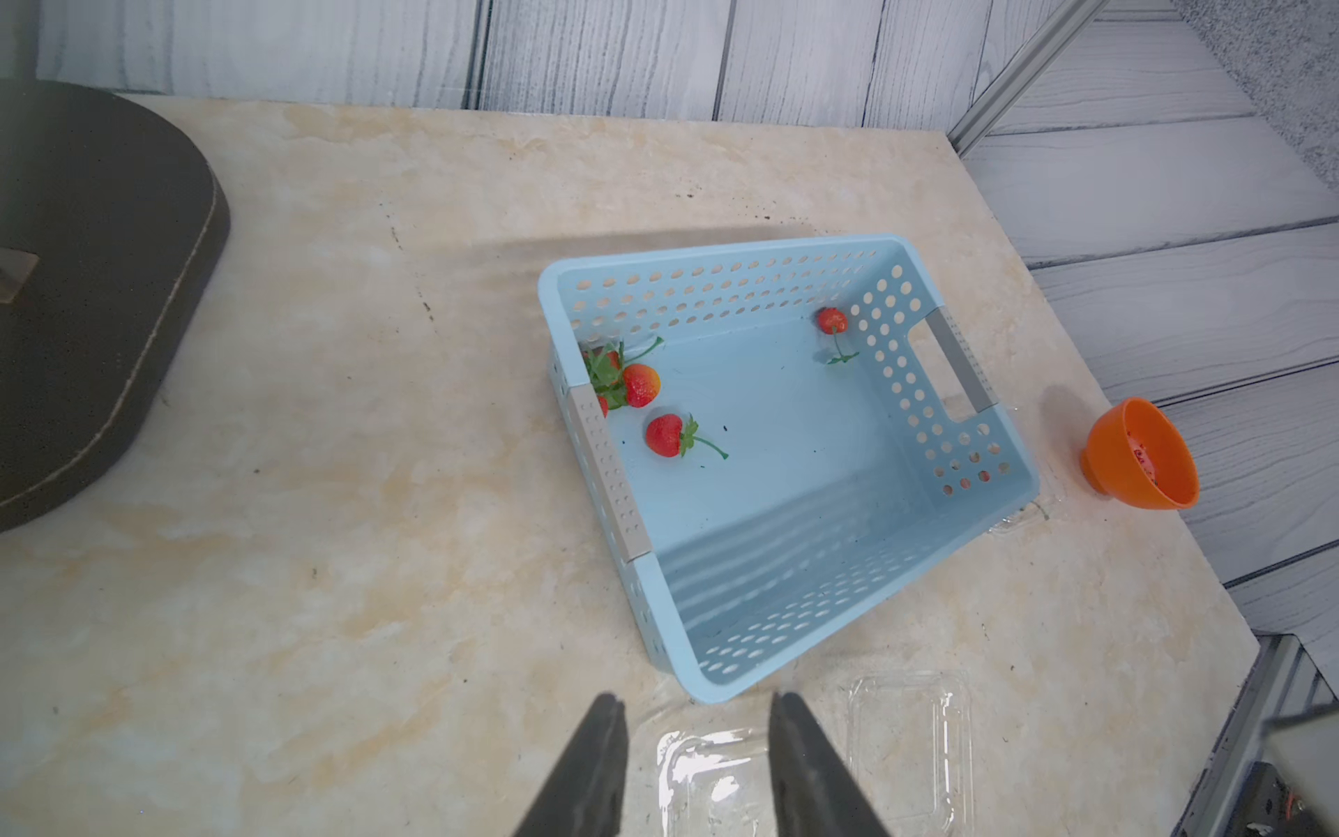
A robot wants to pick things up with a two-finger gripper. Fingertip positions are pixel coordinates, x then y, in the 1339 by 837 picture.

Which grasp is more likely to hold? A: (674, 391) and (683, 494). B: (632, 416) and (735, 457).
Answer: A

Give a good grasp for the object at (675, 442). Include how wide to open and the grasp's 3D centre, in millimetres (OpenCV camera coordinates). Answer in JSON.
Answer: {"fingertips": [[670, 411], [670, 473]], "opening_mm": 41, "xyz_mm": [-5, 5, 308]}

